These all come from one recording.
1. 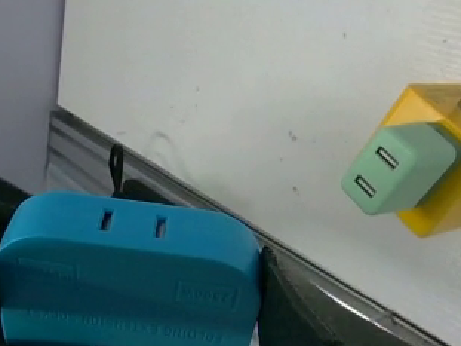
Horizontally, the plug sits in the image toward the right.
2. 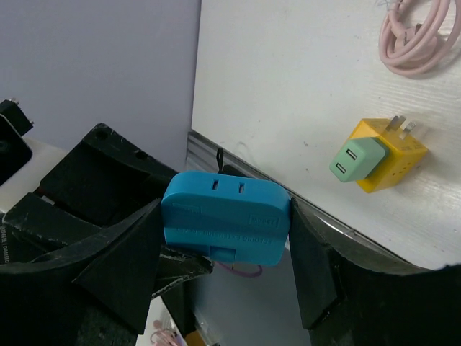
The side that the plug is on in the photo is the right.
